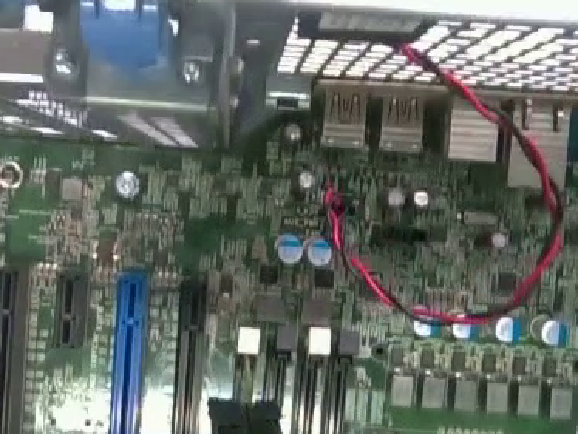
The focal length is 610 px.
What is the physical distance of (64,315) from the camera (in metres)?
0.191

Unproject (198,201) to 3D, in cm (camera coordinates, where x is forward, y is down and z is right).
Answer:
(20.4, -0.5, -3.1)

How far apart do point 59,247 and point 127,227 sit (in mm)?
24

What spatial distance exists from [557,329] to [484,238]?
0.118 feet

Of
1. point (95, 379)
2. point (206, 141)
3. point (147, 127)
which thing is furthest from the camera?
point (95, 379)

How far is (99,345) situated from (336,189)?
0.096 m

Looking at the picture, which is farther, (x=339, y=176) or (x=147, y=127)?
(x=339, y=176)

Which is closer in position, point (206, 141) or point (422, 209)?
point (206, 141)

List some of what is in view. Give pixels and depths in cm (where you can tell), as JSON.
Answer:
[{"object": "green motherboard", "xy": [187, 217], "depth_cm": 20.4}, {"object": "red-black wire", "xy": [557, 220]}]

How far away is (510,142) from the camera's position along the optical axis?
0.597 ft

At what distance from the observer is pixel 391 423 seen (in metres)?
0.212

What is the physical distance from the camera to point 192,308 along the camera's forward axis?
200mm

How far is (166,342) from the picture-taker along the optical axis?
20.4 cm

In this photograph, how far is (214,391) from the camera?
206mm

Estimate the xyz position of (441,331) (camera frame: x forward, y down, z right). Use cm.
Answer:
(21.2, 3.8, 5.0)

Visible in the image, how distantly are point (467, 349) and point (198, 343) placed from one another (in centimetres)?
9.0

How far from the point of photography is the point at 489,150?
18.3cm

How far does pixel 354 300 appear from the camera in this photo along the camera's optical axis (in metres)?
0.209
